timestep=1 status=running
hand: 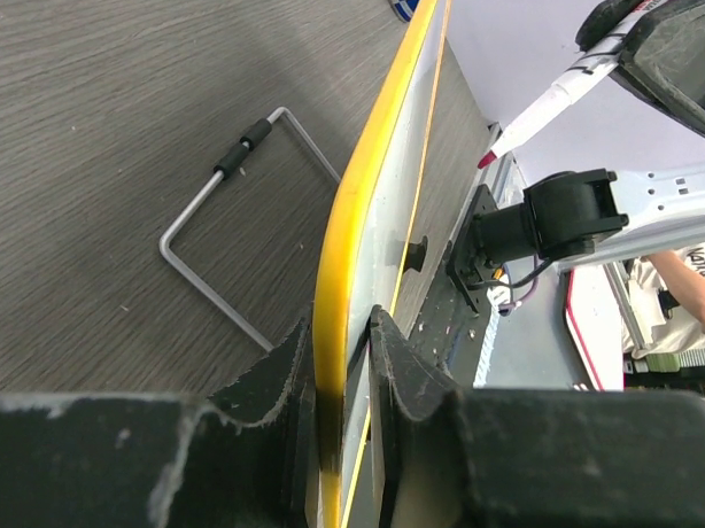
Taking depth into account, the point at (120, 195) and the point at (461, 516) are 22.0 centimetres apart.
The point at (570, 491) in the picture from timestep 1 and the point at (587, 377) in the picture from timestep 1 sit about 87.8 centimetres from each other.
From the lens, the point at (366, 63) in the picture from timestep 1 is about 44.0 centimetres away.
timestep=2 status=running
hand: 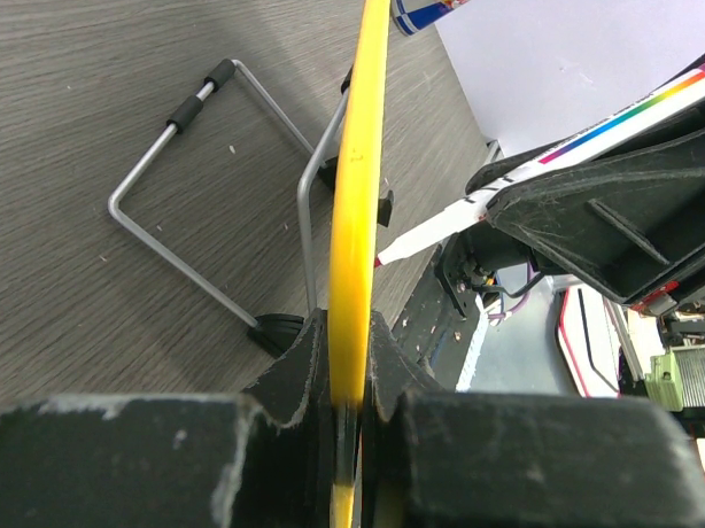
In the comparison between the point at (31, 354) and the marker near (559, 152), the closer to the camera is the marker near (559, 152).
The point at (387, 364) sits 9.5 centimetres from the camera.
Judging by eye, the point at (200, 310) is 24.2 centimetres from the camera.
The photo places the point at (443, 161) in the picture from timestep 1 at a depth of 53.3 centimetres.
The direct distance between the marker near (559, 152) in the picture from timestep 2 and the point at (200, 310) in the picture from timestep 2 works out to 18.8 centimetres.
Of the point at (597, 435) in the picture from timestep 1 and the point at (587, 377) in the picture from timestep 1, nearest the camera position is the point at (597, 435) in the picture from timestep 1.
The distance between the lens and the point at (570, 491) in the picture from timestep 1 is 3.0 centimetres.
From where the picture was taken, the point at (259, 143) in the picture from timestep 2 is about 30.9 centimetres away.
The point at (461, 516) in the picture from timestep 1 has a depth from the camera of 3.5 centimetres.
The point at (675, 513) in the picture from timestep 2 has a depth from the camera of 2.9 centimetres.
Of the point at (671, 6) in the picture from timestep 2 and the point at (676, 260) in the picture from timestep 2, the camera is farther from the point at (671, 6) in the picture from timestep 2.
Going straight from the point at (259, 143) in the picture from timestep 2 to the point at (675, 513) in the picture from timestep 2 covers 30.9 centimetres.
